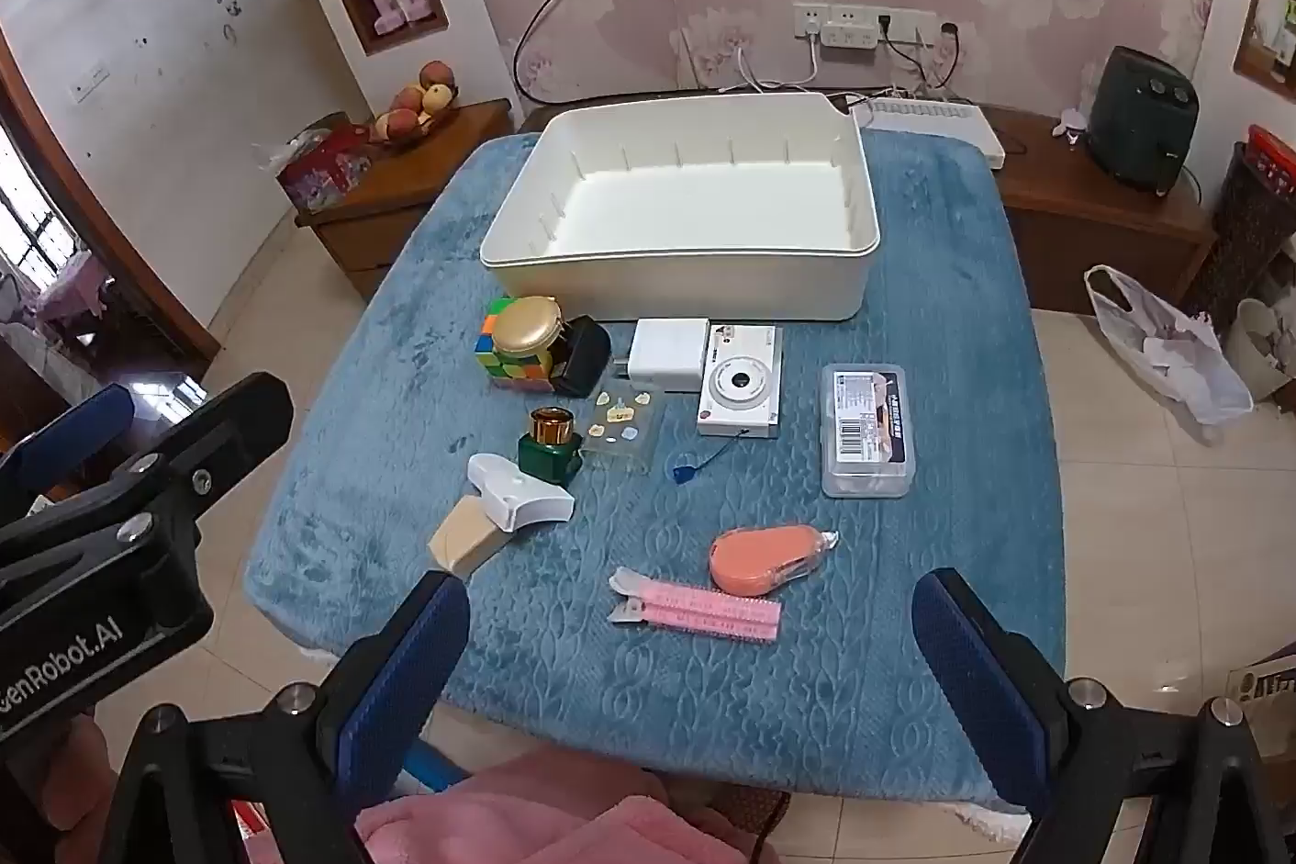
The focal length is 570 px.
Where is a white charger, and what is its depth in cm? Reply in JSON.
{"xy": [670, 355], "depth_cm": 41.1}
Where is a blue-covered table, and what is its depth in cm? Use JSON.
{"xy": [941, 282], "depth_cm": 45.1}
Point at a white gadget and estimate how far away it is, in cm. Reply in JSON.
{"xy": [519, 488], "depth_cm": 36.6}
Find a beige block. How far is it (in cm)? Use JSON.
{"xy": [468, 534], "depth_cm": 36.3}
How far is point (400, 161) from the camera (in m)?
1.11
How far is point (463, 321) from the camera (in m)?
0.51
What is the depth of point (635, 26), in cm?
113.1
